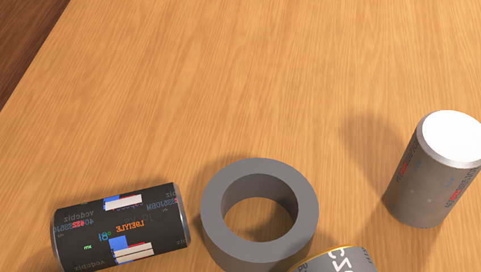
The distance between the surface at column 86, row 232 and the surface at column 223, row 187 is 14 cm.
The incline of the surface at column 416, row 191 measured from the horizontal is 90°.
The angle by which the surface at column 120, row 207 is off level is 7°.
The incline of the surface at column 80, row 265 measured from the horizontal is 74°.
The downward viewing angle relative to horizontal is 52°.
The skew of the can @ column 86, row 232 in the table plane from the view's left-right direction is 16°.
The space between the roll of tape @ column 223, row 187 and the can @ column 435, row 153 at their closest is 8 cm.
